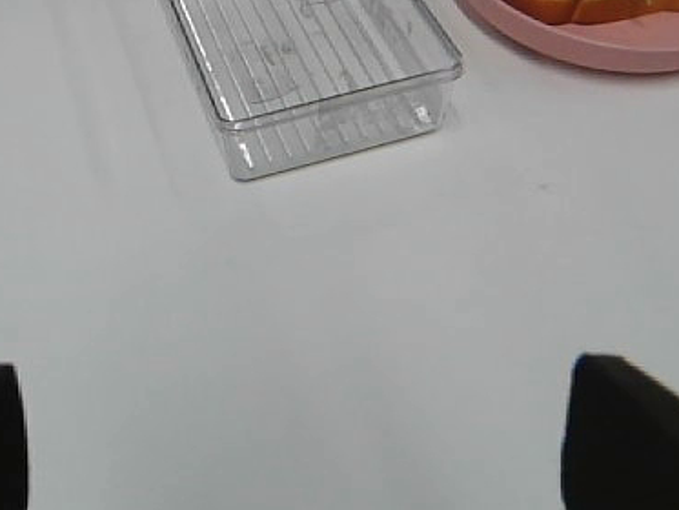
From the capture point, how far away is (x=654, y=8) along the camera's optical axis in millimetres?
551

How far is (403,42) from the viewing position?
52.3 centimetres

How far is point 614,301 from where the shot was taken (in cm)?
43.5

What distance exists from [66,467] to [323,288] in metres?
0.140

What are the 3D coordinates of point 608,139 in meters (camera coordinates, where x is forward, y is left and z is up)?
(0.499, -0.147, 0.064)

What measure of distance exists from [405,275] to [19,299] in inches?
7.30

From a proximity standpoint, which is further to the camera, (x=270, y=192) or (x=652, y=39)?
(x=652, y=39)

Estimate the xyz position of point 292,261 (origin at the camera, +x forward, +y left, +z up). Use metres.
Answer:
(0.443, 0.023, -0.003)

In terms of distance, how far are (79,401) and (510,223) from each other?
0.227m

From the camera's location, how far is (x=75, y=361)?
406 mm

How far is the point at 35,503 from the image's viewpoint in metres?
0.367

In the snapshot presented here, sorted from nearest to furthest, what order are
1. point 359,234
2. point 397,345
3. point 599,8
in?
point 397,345 < point 359,234 < point 599,8

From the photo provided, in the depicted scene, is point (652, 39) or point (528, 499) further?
point (652, 39)

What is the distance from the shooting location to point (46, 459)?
378 millimetres

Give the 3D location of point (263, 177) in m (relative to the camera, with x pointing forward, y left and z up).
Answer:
(0.476, 0.041, 0.041)

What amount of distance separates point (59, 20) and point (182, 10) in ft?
0.254

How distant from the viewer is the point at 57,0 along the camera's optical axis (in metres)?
0.560

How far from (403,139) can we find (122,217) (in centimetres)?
15.8

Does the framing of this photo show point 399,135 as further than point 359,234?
Yes

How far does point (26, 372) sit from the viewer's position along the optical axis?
1.320 feet

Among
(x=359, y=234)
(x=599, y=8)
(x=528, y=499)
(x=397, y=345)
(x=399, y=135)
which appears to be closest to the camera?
(x=528, y=499)

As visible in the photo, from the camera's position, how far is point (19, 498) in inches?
4.65

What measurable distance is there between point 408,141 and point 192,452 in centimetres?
20.9
